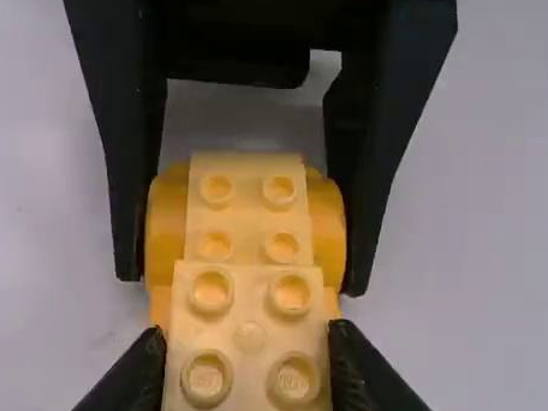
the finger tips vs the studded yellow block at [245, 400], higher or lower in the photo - higher
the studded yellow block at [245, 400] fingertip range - 12 millimetres
